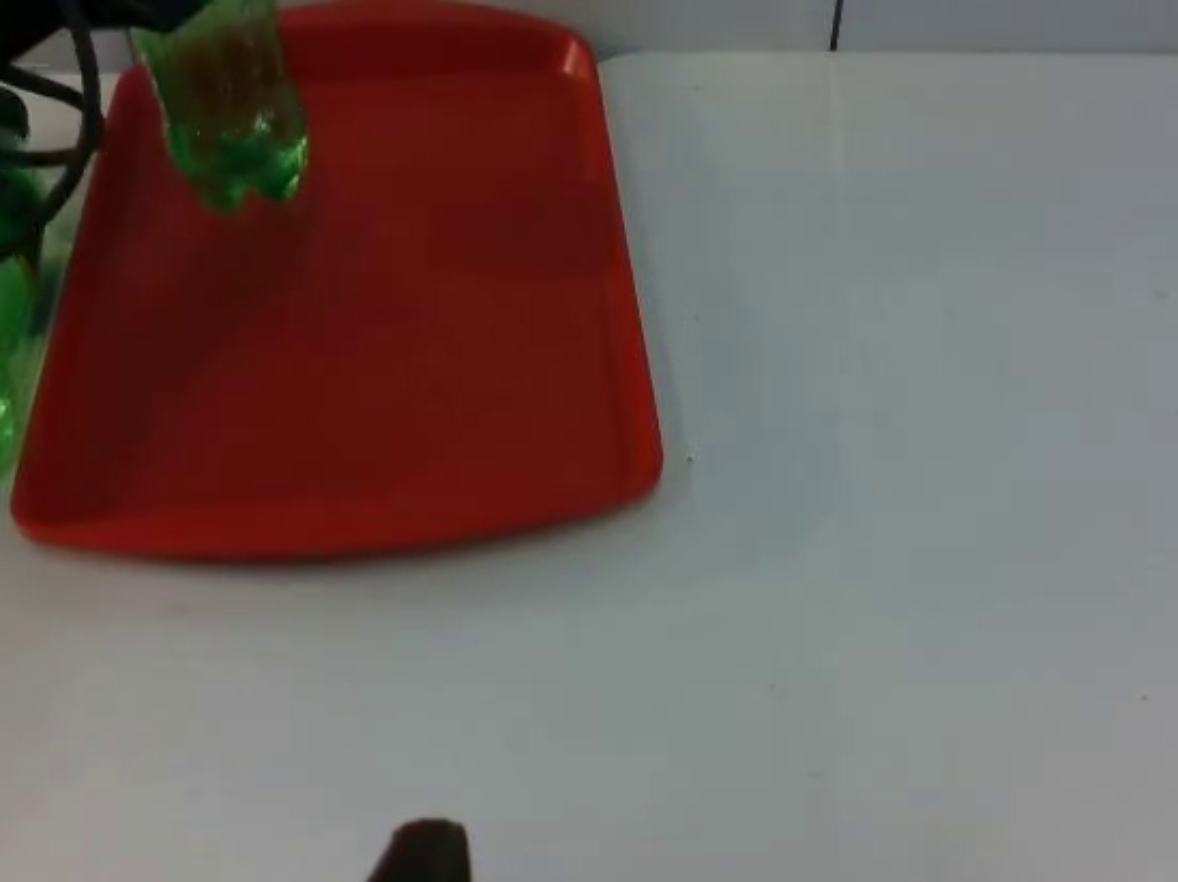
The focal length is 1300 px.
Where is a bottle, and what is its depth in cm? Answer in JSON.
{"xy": [237, 136], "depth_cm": 55.7}
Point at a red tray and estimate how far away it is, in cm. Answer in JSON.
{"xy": [393, 361], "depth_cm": 56.9}
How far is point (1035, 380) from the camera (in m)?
0.548
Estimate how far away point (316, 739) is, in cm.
45.0
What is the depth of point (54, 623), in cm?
48.7
